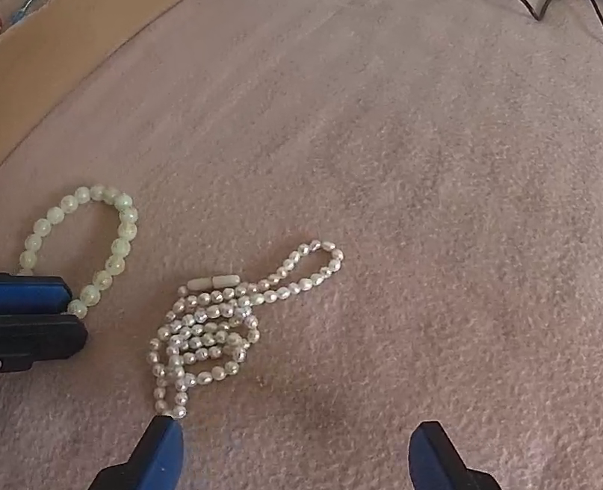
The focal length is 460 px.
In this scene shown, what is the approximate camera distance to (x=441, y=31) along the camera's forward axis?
0.804 ft

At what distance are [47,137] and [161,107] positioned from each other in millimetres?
64

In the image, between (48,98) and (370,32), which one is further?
(370,32)

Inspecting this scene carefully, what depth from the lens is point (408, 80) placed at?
217mm

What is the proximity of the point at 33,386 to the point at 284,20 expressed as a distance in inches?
9.18

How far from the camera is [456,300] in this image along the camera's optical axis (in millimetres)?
153

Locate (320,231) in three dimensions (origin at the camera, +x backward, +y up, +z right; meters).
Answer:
(-0.169, 0.005, 0.007)

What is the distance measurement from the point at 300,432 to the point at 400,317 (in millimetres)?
51

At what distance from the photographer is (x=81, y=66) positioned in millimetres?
227

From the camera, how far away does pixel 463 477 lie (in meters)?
0.08

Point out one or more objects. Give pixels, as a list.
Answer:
- pearl necklace (228, 323)

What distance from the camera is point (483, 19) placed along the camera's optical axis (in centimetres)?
25.6

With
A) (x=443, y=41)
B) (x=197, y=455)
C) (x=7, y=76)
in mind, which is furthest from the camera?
(x=443, y=41)

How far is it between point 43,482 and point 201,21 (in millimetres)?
259

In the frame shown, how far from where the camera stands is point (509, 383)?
0.445ft

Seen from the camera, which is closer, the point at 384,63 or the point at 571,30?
the point at 384,63

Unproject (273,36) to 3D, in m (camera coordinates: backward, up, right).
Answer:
(-0.243, 0.120, -0.015)

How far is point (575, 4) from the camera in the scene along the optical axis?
28.4 centimetres
